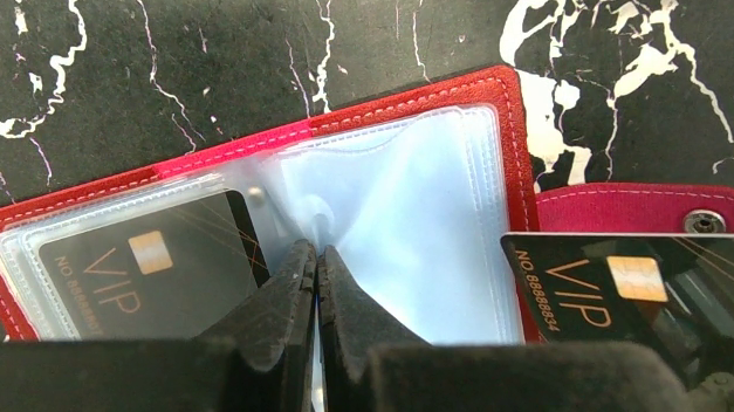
Input: Estimate the distance between the fingertips and the black credit card at (151, 274).
Output: Around 0.048 m, I'd say.
